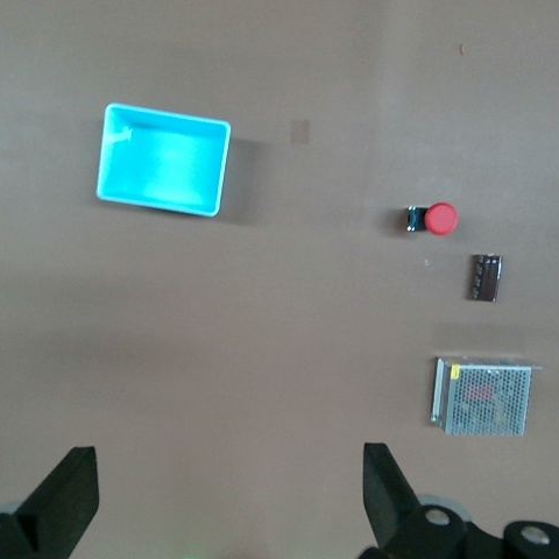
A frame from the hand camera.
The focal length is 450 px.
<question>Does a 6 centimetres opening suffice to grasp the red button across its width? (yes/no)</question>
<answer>Yes</answer>
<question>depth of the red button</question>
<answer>The camera sees the red button at a depth of 52.7 centimetres.</answer>
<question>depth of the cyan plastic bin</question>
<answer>The distance between the lens and the cyan plastic bin is 58.8 centimetres.</answer>
